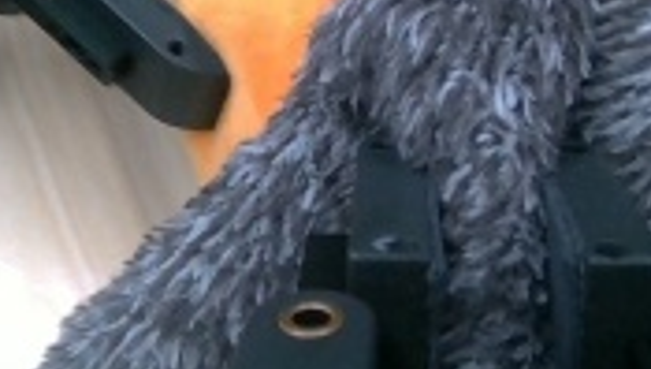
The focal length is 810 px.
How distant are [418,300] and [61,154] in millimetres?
217

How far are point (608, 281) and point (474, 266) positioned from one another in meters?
0.015

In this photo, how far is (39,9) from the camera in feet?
0.503

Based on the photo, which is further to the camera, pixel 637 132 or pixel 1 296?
pixel 1 296

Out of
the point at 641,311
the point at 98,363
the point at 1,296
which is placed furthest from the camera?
the point at 1,296

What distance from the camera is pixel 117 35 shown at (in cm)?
15.1

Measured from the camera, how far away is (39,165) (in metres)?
0.265

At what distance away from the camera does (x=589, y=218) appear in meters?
0.076

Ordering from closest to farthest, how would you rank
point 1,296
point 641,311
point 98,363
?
point 641,311, point 98,363, point 1,296

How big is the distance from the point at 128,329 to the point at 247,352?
29mm

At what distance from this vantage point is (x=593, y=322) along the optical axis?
0.232 ft

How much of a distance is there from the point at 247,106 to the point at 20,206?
0.439 feet

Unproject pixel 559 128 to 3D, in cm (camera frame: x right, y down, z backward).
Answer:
(2.6, -0.6, -8.7)

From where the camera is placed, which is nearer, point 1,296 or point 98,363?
point 98,363

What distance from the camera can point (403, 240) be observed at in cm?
7.5

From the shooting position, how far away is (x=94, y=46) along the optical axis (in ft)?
0.504

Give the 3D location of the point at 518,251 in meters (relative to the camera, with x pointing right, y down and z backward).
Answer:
(0.020, 0.007, -0.081)

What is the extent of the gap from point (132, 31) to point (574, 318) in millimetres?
102

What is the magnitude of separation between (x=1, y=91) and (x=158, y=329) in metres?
0.223

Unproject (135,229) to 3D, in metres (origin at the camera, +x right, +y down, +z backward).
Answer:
(-0.055, 0.013, -0.246)

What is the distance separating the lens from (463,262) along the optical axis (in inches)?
3.23

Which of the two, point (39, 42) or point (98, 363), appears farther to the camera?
point (39, 42)

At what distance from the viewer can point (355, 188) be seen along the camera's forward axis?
8.3 cm
